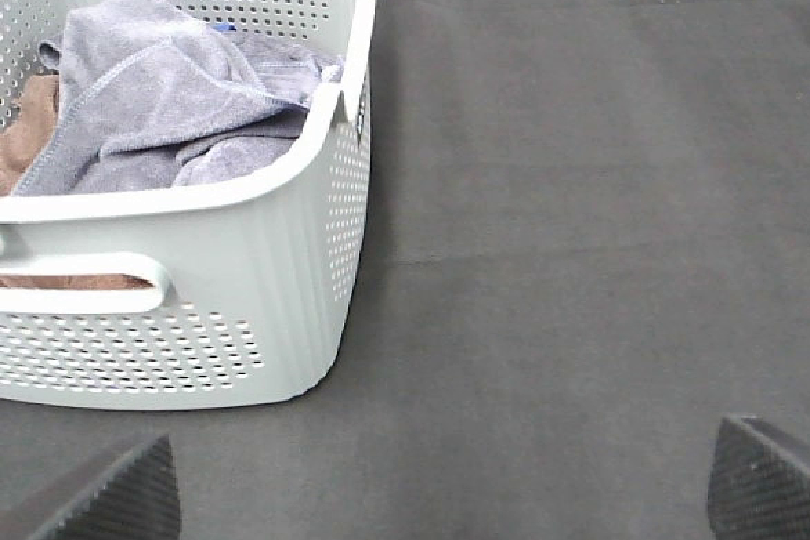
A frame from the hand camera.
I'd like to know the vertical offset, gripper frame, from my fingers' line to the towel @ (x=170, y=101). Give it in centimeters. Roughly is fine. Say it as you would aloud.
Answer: Three centimetres up
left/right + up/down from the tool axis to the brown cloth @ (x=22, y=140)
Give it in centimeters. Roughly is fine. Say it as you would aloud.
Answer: Twenty-seven centimetres to the left, then one centimetre up
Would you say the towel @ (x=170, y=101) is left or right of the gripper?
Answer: Left
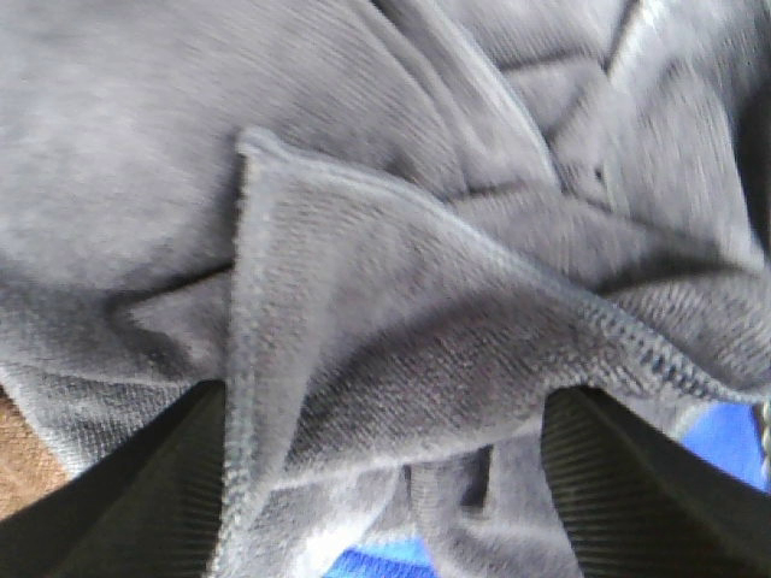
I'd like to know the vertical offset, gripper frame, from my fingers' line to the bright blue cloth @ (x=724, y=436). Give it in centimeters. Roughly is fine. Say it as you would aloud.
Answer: Three centimetres down
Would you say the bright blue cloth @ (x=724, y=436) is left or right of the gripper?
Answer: Right
